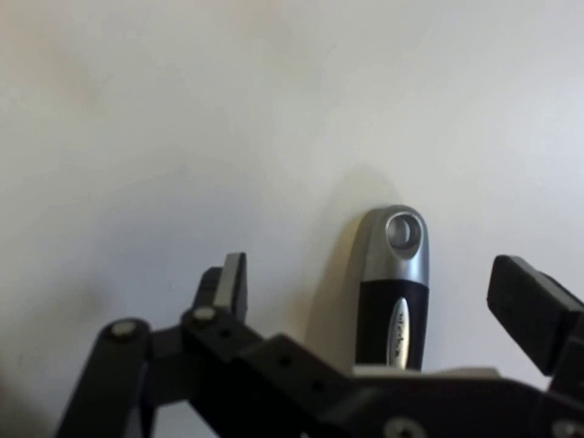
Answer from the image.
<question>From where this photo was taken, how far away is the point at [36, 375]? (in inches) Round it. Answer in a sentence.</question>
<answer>The estimated depth of the point at [36, 375] from the camera is 8 inches.</answer>
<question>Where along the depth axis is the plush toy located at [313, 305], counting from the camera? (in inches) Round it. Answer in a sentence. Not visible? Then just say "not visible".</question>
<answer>not visible</answer>
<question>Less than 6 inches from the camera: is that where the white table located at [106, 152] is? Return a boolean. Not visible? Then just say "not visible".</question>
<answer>False.</answer>
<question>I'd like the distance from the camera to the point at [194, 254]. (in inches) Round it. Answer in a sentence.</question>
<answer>In camera coordinates, the point at [194, 254] has a depth of 8 inches.</answer>
